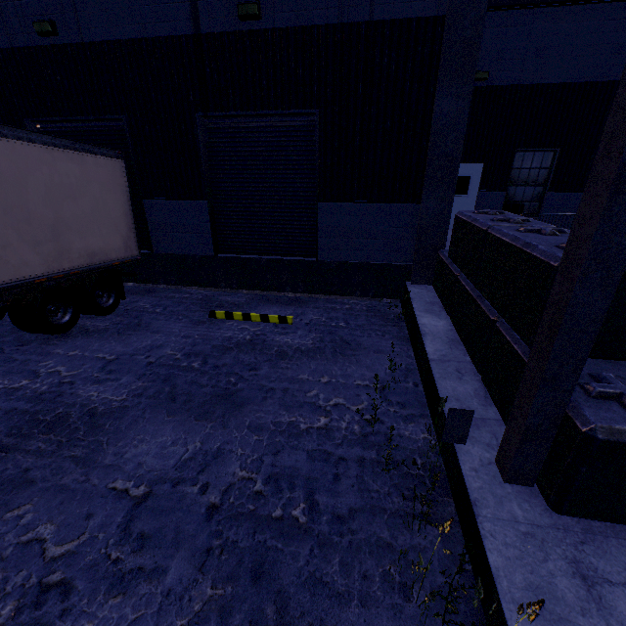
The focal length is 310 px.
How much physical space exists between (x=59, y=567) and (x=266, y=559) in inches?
68.1

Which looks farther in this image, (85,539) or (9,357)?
(9,357)

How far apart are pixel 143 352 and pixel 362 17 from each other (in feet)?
26.5

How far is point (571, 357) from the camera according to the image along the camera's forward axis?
7.72 ft

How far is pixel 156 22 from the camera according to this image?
276 inches

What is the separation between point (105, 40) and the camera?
288 inches

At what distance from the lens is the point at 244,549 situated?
2.78 metres

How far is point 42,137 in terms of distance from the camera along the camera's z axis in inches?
245

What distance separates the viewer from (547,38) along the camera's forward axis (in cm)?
1036

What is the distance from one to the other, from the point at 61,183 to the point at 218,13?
4964 mm

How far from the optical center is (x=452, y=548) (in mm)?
2812

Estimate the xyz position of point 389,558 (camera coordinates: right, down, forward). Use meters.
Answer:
(0.67, 2.14, 2.73)

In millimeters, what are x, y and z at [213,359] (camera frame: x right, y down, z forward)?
(-1902, 890, 5996)

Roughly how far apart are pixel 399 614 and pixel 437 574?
0.47m

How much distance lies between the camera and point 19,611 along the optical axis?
2.35m

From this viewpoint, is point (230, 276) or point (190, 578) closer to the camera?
point (190, 578)

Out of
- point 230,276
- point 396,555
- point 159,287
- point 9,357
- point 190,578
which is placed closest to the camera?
point 190,578

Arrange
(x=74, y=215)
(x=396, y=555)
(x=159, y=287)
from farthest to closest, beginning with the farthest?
(x=159, y=287) → (x=74, y=215) → (x=396, y=555)

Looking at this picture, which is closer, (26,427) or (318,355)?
(26,427)

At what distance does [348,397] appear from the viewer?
4906 millimetres

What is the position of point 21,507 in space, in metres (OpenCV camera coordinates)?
(-2.92, 1.94, 3.13)

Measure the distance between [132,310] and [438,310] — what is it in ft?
25.5

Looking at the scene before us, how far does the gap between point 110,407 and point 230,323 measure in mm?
3432
